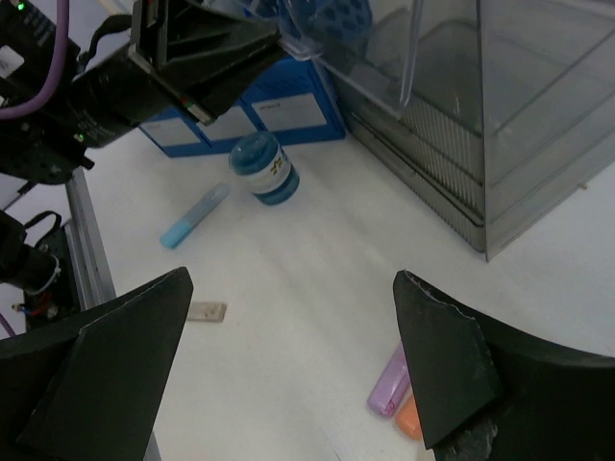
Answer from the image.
Prompt: How far from the camera would you say the purple highlighter located at <394, 385> is (mm)? Reply in plain English.
Response: It's about 309 millimeters away.

Prompt: Say which is more distant from the camera: the spot at pixel <129, 435> or the spot at pixel <273, 79>. Reply in plain English.
Response: The spot at pixel <273, 79> is farther.

Prompt: what is distance of the spot at pixel <375, 142> to the camera
[mm] Reply in plain English.
Response: The camera is 428 millimeters from the spot at pixel <375, 142>.

Prompt: Give me the range from the camera to the spot at pixel <196, 364>. [mm] Reply in plain English.
Response: Roughly 411 millimeters.

Prompt: Has the spot at pixel <355, 278> got more than 220 millimeters of space between it and the camera? True or false?
Response: True

Prompt: Report the depth value at the spot at pixel <258, 264>. [mm] Reply in plain English.
Response: 448 millimeters, roughly.

Prompt: Please report the distance between the lens and the spot at pixel <353, 115>. [mm] Reply in plain English.
Response: 442 millimeters or so.

